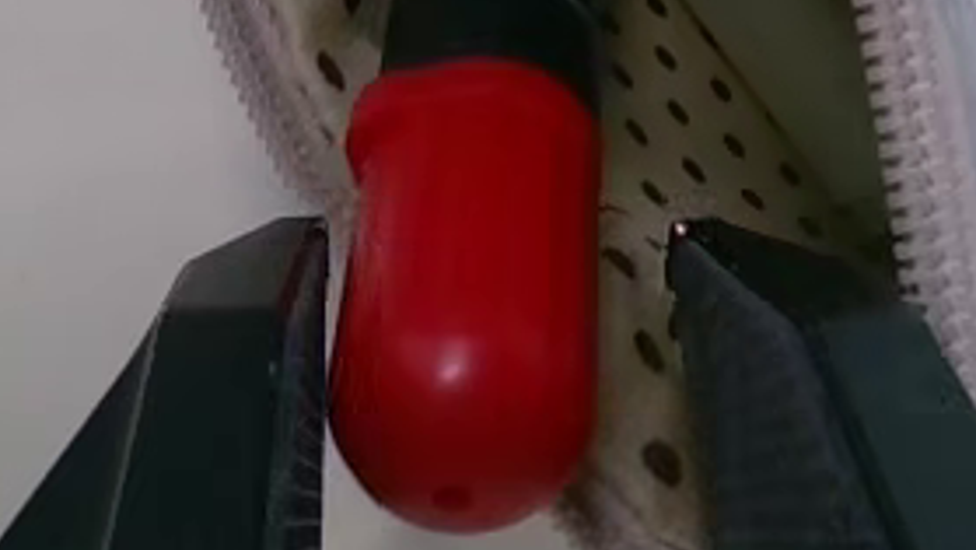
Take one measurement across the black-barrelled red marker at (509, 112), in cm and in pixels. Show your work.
True span ≈ 1.9 cm
Endpoints: (356, 108), (601, 115)
Span in the image = sqrt((601 - 356)^2 + (115 - 108)^2) = 245 px
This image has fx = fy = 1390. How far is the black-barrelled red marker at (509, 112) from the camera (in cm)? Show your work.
Depth = focal length * true span / span in the image = 1390 * 1.9 / 245 = 10.8 cm
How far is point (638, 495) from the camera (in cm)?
9.6
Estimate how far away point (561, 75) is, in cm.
10.7
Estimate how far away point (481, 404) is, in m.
0.086
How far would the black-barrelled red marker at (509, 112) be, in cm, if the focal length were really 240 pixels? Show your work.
Depth = focal length * true span / span in the image = 240 * 1.9 / 245 = 1.9 cm
